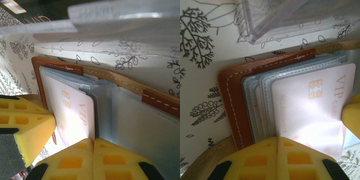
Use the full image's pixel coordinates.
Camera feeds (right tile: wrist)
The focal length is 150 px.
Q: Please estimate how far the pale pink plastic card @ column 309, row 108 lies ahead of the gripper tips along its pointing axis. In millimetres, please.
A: roughly 7 mm
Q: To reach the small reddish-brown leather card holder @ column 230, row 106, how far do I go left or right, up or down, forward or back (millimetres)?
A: left by 24 mm; up by 32 mm; back by 6 mm
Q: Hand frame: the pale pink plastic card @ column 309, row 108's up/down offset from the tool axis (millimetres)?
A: up by 22 mm
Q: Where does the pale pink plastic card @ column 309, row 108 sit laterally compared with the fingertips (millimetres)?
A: right by 20 mm
